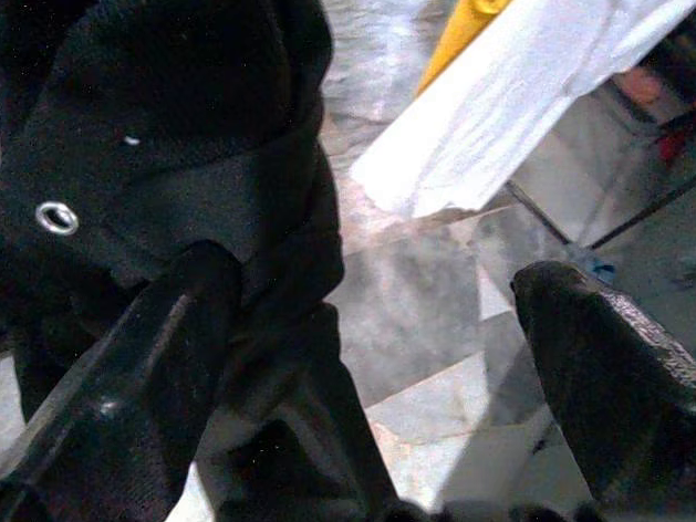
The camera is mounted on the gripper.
<question>So how far away from us is pixel (447, 419) in this picture? Tell me briefly.</question>
<answer>The distance between the lens and pixel (447, 419) is 35.3 inches.</answer>
<question>So how far away from us is pixel (674, 392) in this picture? Tell me briefly.</question>
<answer>The distance between the lens and pixel (674, 392) is 2.3 inches.</answer>
<question>So how far away from us is pixel (465, 135) in this picture? Tell me briefly.</question>
<answer>The distance between the lens and pixel (465, 135) is 26.7 inches.</answer>
<question>So how far away from us is pixel (625, 404) in this picture? Tell me briefly.</question>
<answer>The distance between the lens and pixel (625, 404) is 2.6 inches.</answer>
<question>So how far away from us is pixel (491, 442) in this picture? Tell me briefly.</question>
<answer>The distance between the lens and pixel (491, 442) is 35.7 inches.</answer>
<question>So how far away from us is pixel (644, 416) in this picture? Tell me briefly.</question>
<answer>The distance between the lens and pixel (644, 416) is 2.5 inches.</answer>
